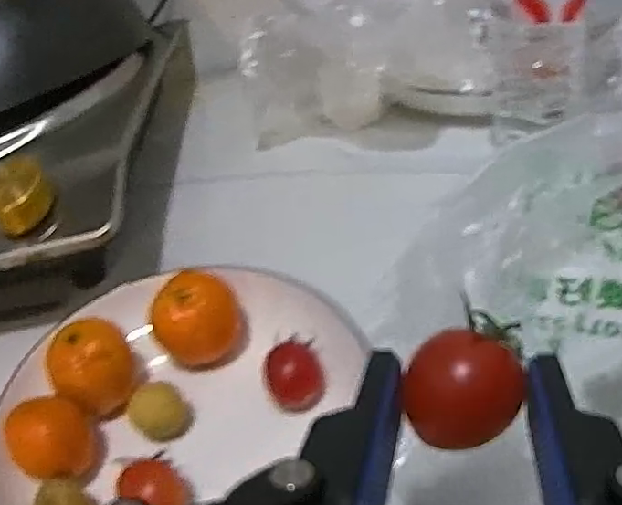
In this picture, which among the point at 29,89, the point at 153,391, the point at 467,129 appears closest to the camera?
the point at 153,391

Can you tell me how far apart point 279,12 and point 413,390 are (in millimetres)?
351

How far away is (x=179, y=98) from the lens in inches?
23.71

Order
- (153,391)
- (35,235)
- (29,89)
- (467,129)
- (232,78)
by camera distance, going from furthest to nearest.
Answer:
(232,78) → (467,129) → (29,89) → (35,235) → (153,391)

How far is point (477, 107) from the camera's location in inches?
16.76

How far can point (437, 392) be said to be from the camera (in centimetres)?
11.0

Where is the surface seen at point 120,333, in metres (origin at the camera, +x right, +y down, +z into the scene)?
(-0.089, 0.036, 0.245)

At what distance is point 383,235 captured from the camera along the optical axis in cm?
34.0

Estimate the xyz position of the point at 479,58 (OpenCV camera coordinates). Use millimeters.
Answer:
(129, -155, 412)

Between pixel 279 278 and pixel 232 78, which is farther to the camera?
pixel 232 78

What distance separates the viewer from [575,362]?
9.13 inches

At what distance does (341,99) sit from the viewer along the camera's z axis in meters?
0.443

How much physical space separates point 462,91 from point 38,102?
1.082ft

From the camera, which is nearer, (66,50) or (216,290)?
(216,290)

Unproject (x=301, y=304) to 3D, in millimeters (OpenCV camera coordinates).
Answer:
(-5, 23, 255)

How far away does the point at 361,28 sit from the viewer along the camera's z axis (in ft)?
1.138

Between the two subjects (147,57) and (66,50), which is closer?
(66,50)

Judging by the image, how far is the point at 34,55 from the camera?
377mm

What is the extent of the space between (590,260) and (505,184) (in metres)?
0.071

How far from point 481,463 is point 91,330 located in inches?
6.84

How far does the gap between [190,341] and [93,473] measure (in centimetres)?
7.5

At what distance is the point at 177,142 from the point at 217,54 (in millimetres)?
205

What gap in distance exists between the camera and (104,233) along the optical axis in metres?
0.271
